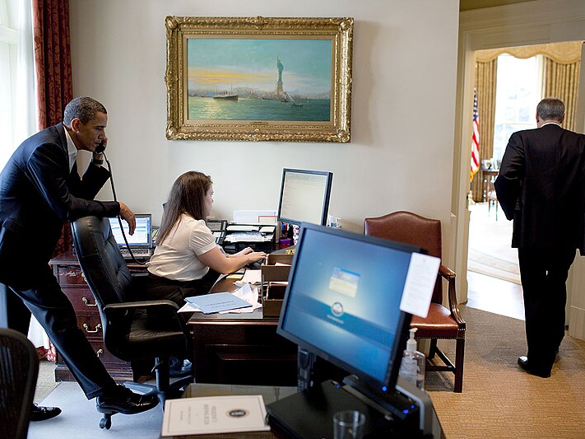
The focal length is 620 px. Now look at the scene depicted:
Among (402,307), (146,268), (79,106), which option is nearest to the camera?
(402,307)

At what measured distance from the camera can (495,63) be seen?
1172 centimetres

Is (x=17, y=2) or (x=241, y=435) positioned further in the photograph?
(x=17, y=2)

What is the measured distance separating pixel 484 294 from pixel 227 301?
3847mm

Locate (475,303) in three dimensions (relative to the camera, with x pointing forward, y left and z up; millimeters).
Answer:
(5533, -1651, -759)

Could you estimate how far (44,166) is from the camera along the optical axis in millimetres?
2855

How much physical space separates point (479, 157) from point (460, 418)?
8498 mm

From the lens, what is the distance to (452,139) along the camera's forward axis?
4099 mm

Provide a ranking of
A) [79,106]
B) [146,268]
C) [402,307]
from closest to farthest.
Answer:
[402,307] → [79,106] → [146,268]

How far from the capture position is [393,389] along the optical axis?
1.54 meters

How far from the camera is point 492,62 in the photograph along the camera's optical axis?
460 inches

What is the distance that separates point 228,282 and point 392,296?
179cm

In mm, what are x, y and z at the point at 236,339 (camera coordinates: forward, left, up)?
(2463, 223, -480)

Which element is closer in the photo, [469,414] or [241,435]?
[241,435]

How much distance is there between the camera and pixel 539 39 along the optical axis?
184 inches

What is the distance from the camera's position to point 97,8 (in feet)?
13.6

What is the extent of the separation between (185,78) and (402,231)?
5.81 feet

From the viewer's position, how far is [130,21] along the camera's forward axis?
4.15 metres

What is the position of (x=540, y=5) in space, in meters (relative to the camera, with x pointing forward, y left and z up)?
(4.57, -1.86, 1.60)

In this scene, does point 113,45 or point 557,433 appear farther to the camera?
point 113,45

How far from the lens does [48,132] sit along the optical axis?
2.99m

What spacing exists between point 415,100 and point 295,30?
923mm

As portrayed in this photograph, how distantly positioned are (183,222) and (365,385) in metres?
1.71
